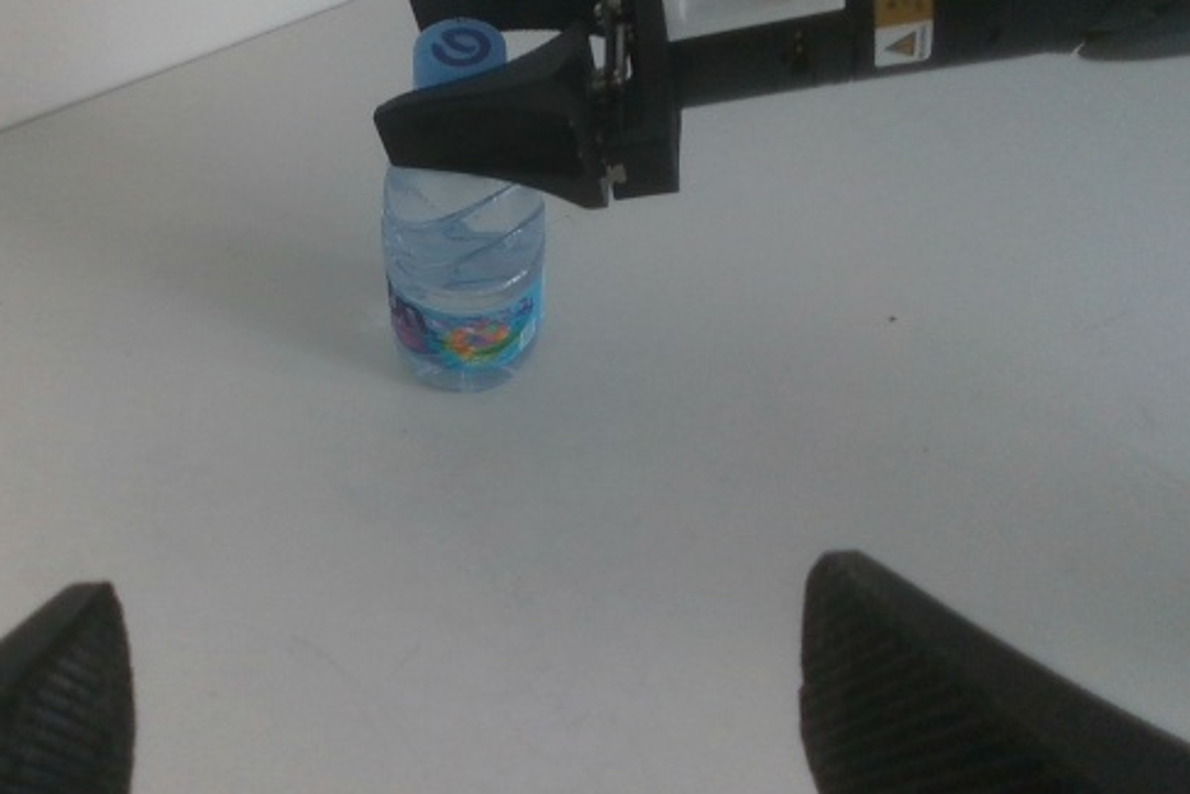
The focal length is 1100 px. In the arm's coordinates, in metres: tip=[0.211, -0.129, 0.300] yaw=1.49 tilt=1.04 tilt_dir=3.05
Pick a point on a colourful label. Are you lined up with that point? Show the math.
Colourful label: pixel (465, 340)
Spot straight below the gripper: below the image
Offset right in the image: about 0.006 m
Offset up in the image: about 0.238 m
Image right, in the arm's axes = (cos(yaw), sin(yaw)) = (cos(1.49), sin(1.49)) = (0.081, 0.997)
Image up, in the arm's axes = (-sin(yaw), cos(yaw)) = (-0.997, 0.081)
Move = offset right * image right + offset up * image up = 0.006 * (0.081, 0.997) + 0.238 * (-0.997, 0.081) = (-0.237, 0.025) m
Goal = tip + move = (0.211, -0.129) + (-0.237, 0.025) = (-0.026, -0.104) m
Distance to move = sqrt((-0.237)^2 + 0.025^2) = 0.238 m
Lined up (within 0.02 m)? 0.238 >= 0.02, so no
